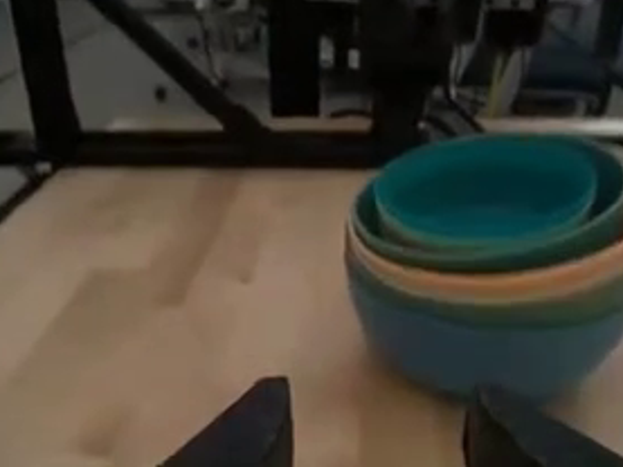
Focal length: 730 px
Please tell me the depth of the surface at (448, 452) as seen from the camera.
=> 37.6 cm.
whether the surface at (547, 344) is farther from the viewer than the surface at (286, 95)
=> No.
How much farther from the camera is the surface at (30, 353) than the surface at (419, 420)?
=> 6.9 cm.
